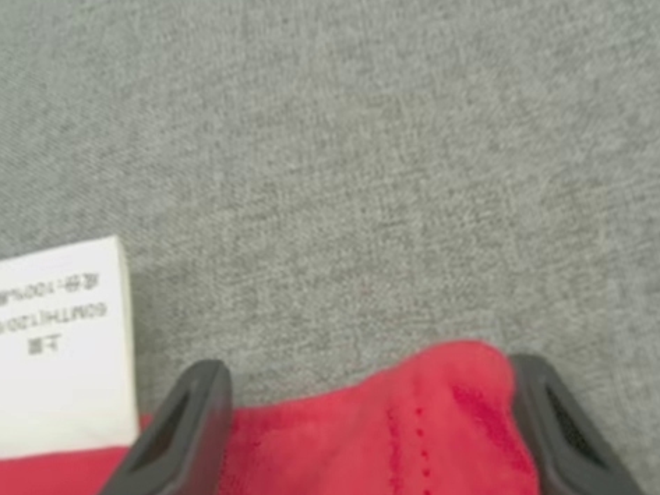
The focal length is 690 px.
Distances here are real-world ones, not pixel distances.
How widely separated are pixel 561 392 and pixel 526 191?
1.36 inches

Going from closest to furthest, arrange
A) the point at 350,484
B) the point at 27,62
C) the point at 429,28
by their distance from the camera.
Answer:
the point at 350,484 < the point at 429,28 < the point at 27,62

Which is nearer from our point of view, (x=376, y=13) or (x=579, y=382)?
(x=579, y=382)

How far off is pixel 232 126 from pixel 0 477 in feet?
0.246

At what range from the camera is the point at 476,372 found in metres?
0.092

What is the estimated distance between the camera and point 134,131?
0.474ft

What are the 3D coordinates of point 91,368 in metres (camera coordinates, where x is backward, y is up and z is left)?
(-0.104, -0.019, 0.036)

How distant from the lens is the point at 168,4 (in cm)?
16.5

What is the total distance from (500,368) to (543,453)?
1.4cm

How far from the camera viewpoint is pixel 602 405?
0.292 ft

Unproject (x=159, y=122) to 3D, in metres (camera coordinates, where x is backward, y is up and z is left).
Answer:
(-0.143, 0.025, 0.034)

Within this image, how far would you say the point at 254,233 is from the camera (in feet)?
0.398

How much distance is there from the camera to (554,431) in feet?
0.272

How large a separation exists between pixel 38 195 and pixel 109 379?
0.057m

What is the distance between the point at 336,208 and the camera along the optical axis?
0.389ft

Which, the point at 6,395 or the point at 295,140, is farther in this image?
the point at 295,140

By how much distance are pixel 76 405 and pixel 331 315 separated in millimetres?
42

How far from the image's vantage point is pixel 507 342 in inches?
3.82

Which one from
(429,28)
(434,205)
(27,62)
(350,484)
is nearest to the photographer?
(350,484)

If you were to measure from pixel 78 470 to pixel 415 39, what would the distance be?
9.6 centimetres

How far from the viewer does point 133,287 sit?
4.85 inches

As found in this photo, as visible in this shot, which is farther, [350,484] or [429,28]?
[429,28]

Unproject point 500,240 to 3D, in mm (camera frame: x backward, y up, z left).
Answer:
(-106, 1, -26)
